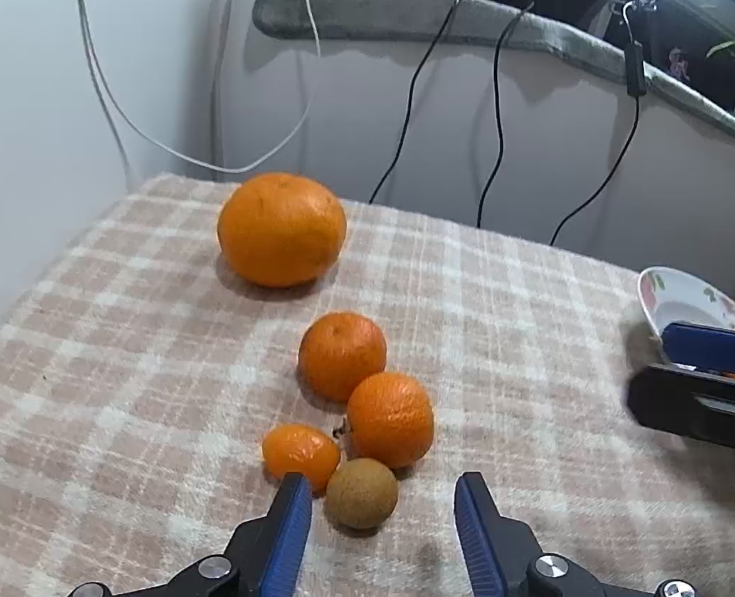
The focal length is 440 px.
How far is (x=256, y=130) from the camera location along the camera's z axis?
0.49m

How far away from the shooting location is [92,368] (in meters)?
0.18

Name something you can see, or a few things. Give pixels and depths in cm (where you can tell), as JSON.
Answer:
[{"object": "small tangerine", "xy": [301, 450], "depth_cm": 14.7}, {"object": "beige-and-white checked woven cloth", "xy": [534, 340], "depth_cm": 24.9}, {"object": "checked-cloth table", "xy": [122, 354], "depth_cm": 19.1}, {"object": "grey stone window ledge", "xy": [534, 33]}, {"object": "large round orange", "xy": [282, 228], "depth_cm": 22.0}]

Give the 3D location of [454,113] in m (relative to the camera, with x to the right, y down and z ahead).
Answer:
(0.095, -0.215, 0.464)

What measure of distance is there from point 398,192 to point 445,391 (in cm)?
37.2

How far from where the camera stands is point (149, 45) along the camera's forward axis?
300 mm

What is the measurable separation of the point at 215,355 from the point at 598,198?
1.632 ft

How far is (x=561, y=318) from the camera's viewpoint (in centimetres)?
27.2

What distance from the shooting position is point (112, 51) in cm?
25.2

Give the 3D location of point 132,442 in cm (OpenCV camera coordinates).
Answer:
(-9.7, 5.5, 15.3)

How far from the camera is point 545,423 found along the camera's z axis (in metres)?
0.20

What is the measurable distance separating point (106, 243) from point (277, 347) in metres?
0.16

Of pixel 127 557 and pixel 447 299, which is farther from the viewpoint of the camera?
pixel 447 299

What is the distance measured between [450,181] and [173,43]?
35.0 cm

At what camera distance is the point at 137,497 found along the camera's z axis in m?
0.14

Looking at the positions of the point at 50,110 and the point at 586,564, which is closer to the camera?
the point at 586,564

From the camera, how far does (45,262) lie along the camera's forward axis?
9.26 inches

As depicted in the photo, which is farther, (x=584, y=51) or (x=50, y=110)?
(x=584, y=51)
